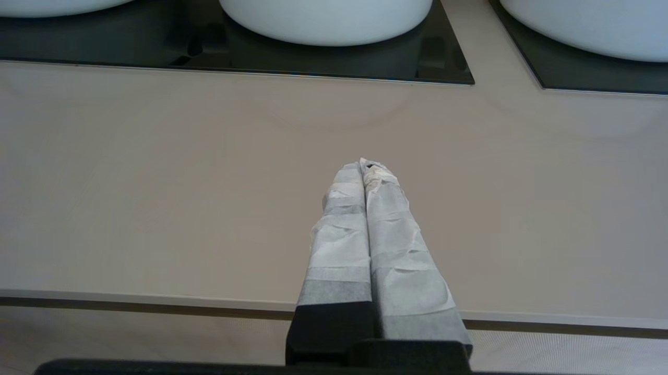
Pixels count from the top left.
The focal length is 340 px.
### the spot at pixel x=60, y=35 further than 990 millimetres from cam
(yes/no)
no

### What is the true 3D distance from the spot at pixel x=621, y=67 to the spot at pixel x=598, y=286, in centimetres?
About 31.8 centimetres apart.

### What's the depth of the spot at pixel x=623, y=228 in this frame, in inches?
Estimated at 10.2 inches.

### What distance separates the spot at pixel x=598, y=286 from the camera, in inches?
It's 8.9 inches away.

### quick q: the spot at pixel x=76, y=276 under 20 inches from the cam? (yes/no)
yes

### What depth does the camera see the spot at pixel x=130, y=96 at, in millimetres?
Around 343 millimetres.

